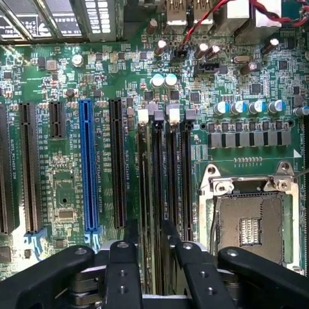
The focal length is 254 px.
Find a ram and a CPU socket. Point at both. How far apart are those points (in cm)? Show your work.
Ram: pixel (145, 187), depth ≈ 18.5 cm
CPU socket: pixel (250, 222), depth ≈ 18.8 cm
Difference in the image plane ≈ 8.3 cm
Depth difference = 18.8 - 18.5 = 0.3 cm
Total distance = √(difference in the image plane² + depth difference²) = √(8.3² + 0.3²) = 8.3 cm
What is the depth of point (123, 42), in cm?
18.3
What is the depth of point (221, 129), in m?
0.187
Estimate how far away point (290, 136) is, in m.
0.183
